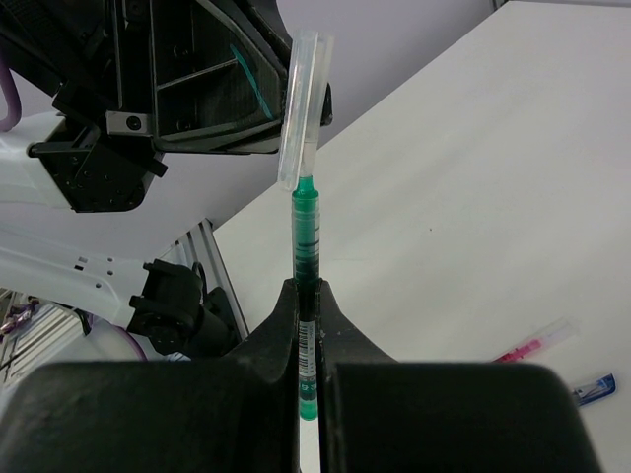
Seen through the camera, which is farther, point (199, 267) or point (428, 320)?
point (199, 267)

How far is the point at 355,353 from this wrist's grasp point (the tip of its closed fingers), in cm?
6.8

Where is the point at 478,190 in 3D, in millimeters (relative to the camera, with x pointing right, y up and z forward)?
(203, 58, 474)

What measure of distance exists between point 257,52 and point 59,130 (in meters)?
0.232

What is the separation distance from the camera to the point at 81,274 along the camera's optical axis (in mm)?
395

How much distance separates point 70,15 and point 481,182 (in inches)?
17.28

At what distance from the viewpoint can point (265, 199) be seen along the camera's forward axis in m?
0.701

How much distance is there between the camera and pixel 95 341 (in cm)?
69.3

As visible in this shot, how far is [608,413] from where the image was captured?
0.286 meters

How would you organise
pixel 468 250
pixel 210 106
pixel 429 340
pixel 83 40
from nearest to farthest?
pixel 210 106 < pixel 83 40 < pixel 429 340 < pixel 468 250

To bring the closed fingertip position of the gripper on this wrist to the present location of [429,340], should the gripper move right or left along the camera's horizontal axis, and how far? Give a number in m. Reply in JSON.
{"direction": "right", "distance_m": 0.119}

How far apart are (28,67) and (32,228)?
537 millimetres

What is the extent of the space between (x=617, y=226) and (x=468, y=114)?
272 millimetres

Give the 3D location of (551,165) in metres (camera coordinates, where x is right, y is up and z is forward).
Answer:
(0.276, 0.084, 0.444)

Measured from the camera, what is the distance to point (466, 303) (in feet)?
1.291

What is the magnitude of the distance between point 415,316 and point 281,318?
335 millimetres

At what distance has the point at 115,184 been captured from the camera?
0.273m

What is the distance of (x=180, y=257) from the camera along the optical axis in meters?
0.720

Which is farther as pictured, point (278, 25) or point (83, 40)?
point (83, 40)

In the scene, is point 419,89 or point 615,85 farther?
point 419,89

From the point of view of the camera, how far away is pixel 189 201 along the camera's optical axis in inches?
29.06

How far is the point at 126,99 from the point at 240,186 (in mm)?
601

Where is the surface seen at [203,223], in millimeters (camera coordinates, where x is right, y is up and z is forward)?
(-216, 28, 755)

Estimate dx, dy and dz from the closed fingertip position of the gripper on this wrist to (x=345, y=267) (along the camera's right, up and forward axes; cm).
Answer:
(4.3, -1.9, 35.6)

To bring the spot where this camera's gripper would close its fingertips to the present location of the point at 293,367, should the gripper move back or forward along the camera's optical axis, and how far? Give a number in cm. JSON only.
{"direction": "back", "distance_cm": 7.2}

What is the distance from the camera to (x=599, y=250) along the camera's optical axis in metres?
0.360

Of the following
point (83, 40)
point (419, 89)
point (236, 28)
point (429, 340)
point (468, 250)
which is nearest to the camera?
point (236, 28)
